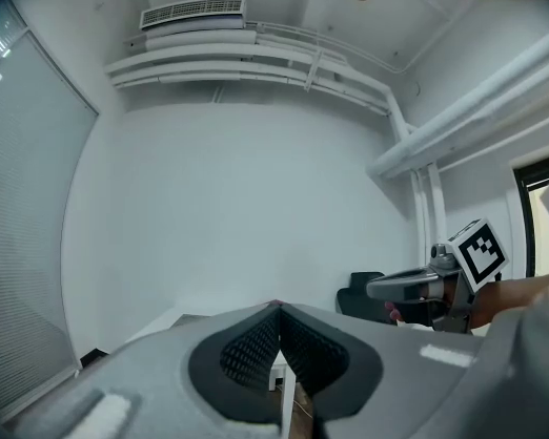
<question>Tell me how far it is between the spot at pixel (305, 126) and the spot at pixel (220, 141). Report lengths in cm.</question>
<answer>about 82.2cm</answer>
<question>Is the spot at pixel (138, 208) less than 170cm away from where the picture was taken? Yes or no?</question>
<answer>yes</answer>
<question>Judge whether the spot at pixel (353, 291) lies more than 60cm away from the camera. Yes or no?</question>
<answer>yes</answer>
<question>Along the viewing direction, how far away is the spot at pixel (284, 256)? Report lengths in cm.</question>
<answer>about 119.2cm</answer>
